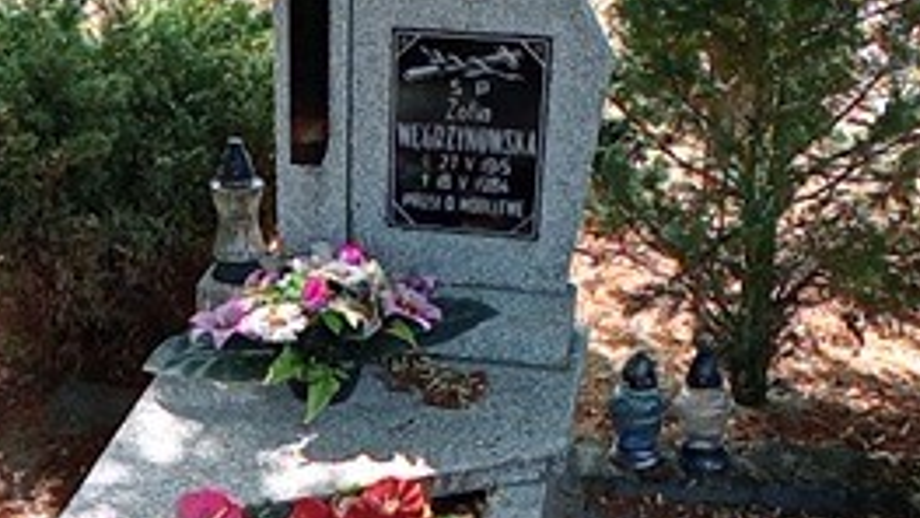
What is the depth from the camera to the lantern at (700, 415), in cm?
337.5
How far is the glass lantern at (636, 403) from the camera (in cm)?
340.1
